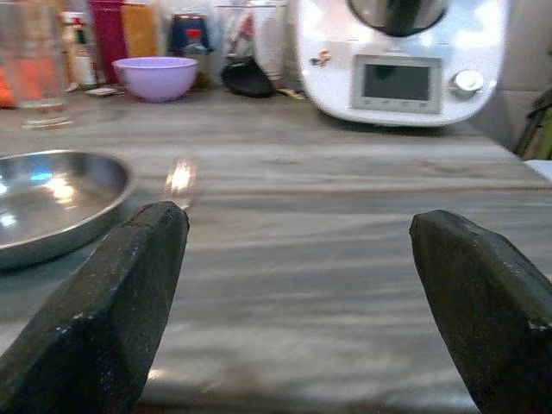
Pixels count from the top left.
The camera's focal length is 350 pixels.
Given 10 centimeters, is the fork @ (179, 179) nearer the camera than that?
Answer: Nope.
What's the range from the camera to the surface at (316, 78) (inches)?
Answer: 19.2 inches or so.
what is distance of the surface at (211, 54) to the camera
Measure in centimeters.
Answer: About 70.8 centimeters.
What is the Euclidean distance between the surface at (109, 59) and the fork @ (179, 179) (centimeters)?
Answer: I'd say 48.8 centimeters.
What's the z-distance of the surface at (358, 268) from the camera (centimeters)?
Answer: I'd say 22.8 centimeters.
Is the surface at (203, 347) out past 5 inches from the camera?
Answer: Yep.
